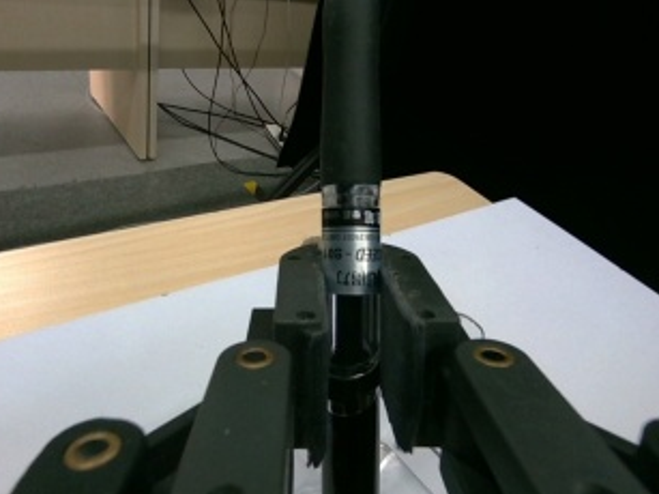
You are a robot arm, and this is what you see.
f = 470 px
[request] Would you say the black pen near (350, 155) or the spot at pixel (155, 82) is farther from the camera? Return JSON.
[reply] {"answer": "spot at pixel (155, 82)"}
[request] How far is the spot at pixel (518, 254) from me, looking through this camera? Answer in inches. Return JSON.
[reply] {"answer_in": 17.1}
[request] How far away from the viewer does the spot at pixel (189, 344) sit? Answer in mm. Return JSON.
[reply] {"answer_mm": 268}
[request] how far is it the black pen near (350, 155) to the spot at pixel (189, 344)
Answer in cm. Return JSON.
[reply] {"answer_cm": 20.4}
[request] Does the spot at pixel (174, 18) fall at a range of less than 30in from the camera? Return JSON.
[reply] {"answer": false}
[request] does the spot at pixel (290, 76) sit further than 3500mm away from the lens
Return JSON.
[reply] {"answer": false}
